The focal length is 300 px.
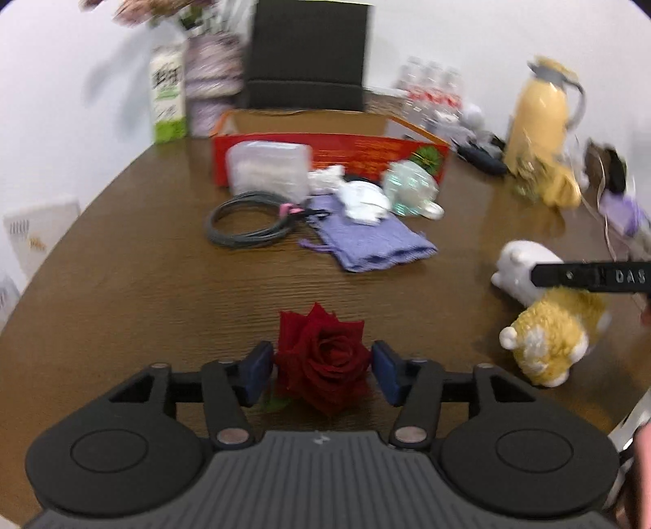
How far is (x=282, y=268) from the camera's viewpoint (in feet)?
0.80

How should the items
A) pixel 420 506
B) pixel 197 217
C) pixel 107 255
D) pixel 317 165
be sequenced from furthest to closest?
1. pixel 317 165
2. pixel 197 217
3. pixel 107 255
4. pixel 420 506

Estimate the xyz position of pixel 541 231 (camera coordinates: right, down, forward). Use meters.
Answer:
(0.318, -0.059, 0.357)

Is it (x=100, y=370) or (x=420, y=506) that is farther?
(x=100, y=370)

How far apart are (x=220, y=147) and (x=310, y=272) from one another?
0.18 metres

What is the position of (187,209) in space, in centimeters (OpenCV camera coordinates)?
(-15.5, -7.2, 31.7)

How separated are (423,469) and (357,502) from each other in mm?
16

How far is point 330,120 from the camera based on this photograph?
0.52 meters

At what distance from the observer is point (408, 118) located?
0.68 metres

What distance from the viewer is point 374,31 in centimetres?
56.5

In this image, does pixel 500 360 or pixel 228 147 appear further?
pixel 228 147

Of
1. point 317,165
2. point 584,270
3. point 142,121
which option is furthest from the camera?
point 142,121

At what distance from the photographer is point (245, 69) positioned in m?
0.52

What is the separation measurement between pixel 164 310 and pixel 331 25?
61.2 cm

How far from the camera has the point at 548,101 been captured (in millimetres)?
443

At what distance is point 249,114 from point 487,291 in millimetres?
469

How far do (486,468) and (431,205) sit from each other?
1.075 ft

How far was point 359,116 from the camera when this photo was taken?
0.53 meters

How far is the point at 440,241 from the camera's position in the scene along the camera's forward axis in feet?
0.98

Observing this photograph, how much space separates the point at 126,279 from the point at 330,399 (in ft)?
0.64

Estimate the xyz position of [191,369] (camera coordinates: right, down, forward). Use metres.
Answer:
(-0.079, 0.058, 0.163)

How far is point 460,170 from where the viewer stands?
0.52m

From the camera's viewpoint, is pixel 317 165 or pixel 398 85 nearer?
pixel 317 165
